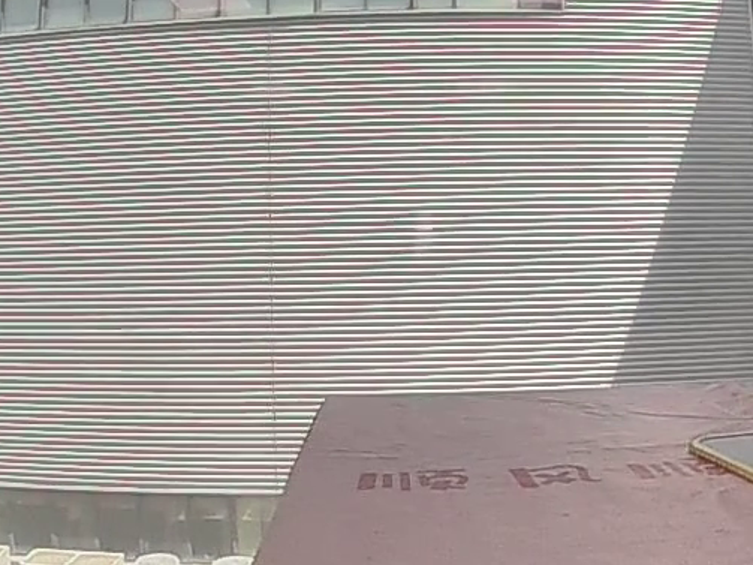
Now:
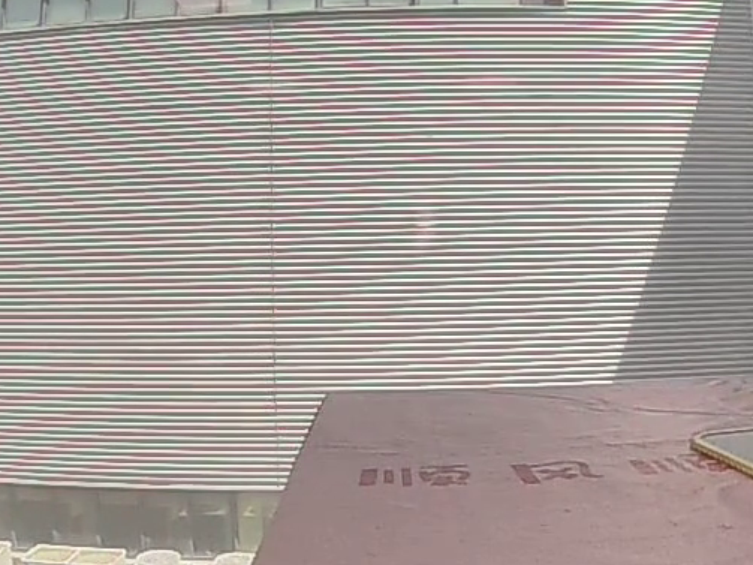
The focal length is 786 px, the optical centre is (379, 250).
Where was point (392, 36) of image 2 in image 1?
[390, 40]
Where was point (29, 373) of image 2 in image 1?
[27, 378]
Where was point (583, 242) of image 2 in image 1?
[580, 245]
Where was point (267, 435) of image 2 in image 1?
[265, 439]
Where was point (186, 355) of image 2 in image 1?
[184, 359]
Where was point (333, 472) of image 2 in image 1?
[331, 476]
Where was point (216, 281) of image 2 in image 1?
[214, 285]
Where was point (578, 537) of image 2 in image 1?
[576, 541]
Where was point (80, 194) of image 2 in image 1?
[78, 198]
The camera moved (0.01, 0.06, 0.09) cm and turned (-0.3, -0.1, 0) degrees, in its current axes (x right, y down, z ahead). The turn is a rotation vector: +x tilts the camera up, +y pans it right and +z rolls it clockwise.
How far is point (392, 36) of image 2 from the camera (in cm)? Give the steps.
Same point in image 1: (390, 40)
Lens distortion: small
Without the rotation = (390, 40) rotated by (0.3, 0.1, 0) degrees = (391, 36)
Parallax in x = 391 - 392 = -1 px, too small to triangulate
Estimated depth: about 120.5 cm
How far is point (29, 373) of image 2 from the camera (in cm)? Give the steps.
Same point in image 1: (27, 378)
Lens distortion: too large to triangulate
Estimated depth: about 120.8 cm
